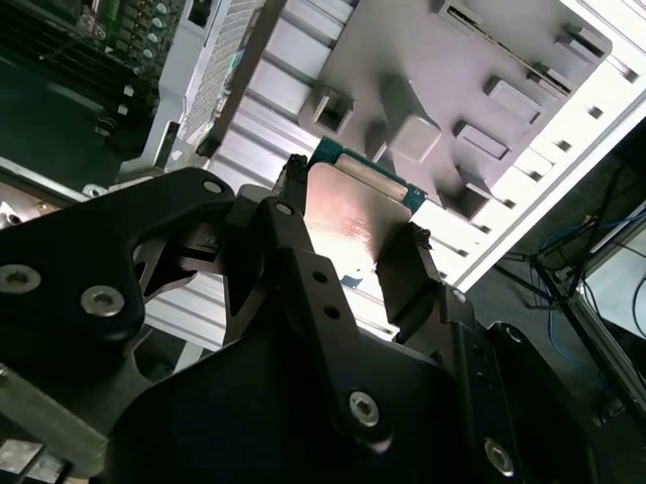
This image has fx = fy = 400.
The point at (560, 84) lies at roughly 0.35 m from the camera.
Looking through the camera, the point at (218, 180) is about 0.11 m away.
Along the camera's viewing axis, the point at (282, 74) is 0.39 m out.
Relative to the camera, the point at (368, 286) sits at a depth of 0.53 m.
